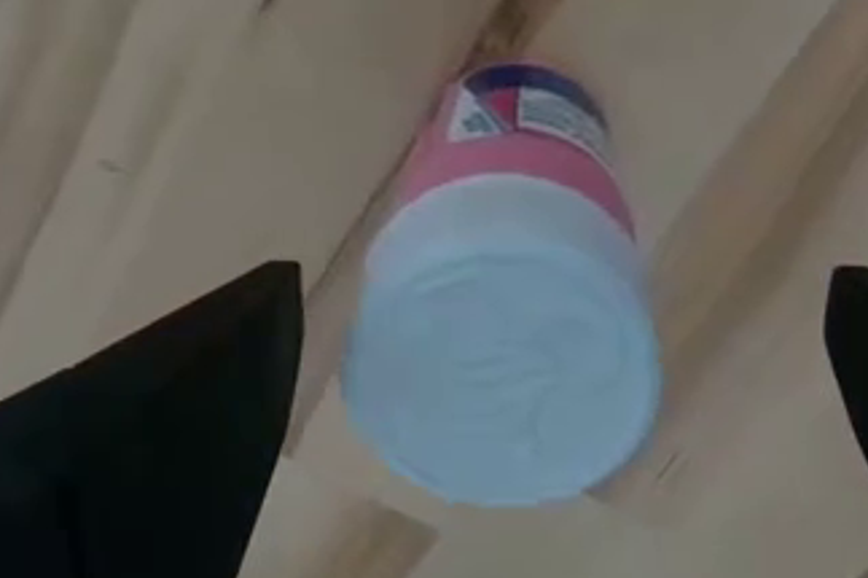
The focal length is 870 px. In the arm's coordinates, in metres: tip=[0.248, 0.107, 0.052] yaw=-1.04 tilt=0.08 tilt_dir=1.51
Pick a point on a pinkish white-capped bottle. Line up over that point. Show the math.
Pinkish white-capped bottle: at (503, 340)
Spot straight below the gripper: (583, 313)
Error right in the image ≈ -0.009 m
Error up in the image ≈ 0.003 m
Image right, in the arm's axes = (cos(yaw), sin(yaw)) = (cos(-1.04), sin(-1.04)) = (0.506, -0.862)
Image up, in the arm's axes = (-sin(yaw), cos(yaw)) = (0.862, 0.506)
Move = error right * image right + error up * image up = -0.009 * (0.506, -0.862) + 0.003 * (0.862, 0.506) = (-0.002, 0.009) m
Target = tip + move = (0.248, 0.107) + (-0.002, 0.009) = (0.246, 0.116) m
Distance to move = sqrt((-0.002)^2 + 0.009^2) = 0.009 m
Lined up already (within 0.02 m)? 0.009 < 0.02, so yes
